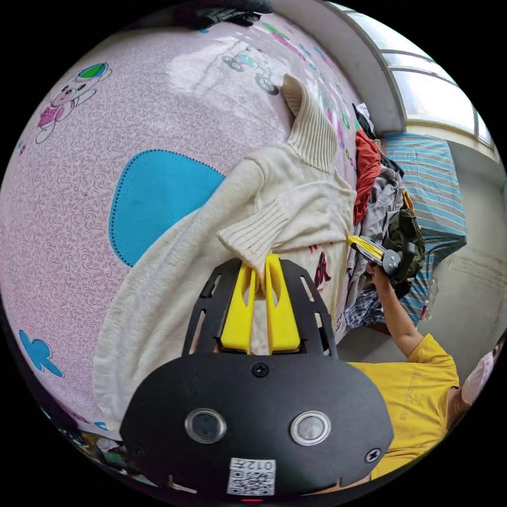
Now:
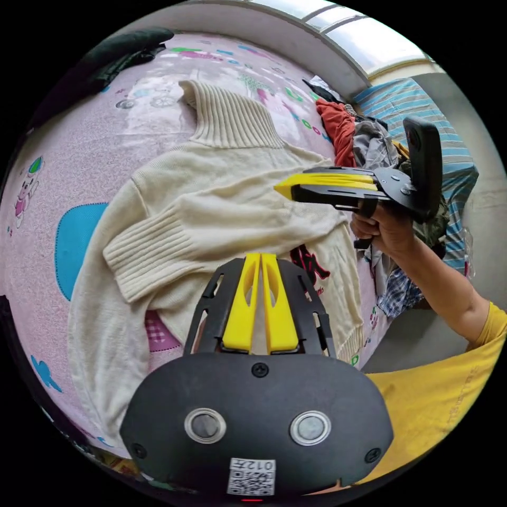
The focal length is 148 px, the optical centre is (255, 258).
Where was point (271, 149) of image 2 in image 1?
[328, 175]
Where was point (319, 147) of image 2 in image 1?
[349, 177]
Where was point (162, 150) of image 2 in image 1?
[266, 141]
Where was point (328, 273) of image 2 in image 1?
[329, 278]
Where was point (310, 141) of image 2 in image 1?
[346, 171]
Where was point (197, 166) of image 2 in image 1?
[290, 172]
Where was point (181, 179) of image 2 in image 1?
[280, 179]
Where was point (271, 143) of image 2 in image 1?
[329, 170]
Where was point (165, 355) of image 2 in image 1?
hidden
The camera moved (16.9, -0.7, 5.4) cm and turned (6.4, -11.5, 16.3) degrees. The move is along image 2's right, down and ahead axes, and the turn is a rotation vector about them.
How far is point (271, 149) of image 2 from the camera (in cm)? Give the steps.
Same point in image 1: (328, 175)
Lens distortion: too large to triangulate
Estimated depth ≈ 27.7 cm
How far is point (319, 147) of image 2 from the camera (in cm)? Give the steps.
Same point in image 1: (349, 177)
Lens distortion: too large to triangulate
Estimated depth ≈ 42.0 cm
